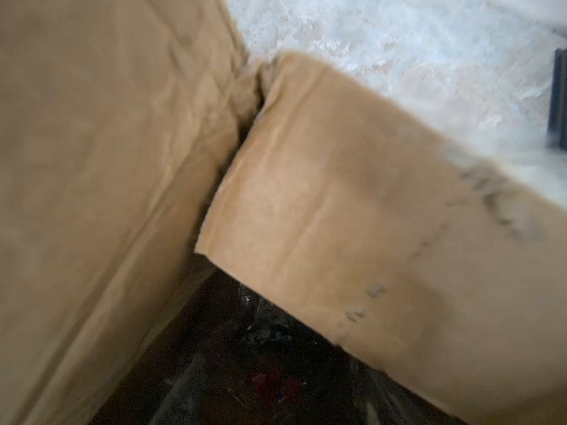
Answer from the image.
**Question:** Which of the spot at (372, 19) and the spot at (299, 175) is at the greater distance from the camera? Return JSON.
**Answer:** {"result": "spot at (372, 19)"}

**Question:** Who's farther from the camera here, the spot at (523, 101) or the spot at (359, 348)? Return JSON.
**Answer:** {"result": "spot at (523, 101)"}

**Question:** Camera distance of the spot at (377, 407) in centimetres? Return JSON.
**Answer:** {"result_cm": 6.9}

**Question:** distance from camera to the spot at (546, 55) in centimetres? Return JSON.
**Answer:** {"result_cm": 29.4}

**Question:** From the camera, how far is the spot at (511, 101) in centimetres? Return JSON.
**Answer:** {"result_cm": 27.7}

**Question:** how far is the spot at (523, 101) from the spot at (299, 175) in real life
In centimetres, please. Return JSON.
**Answer:** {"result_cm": 34.6}

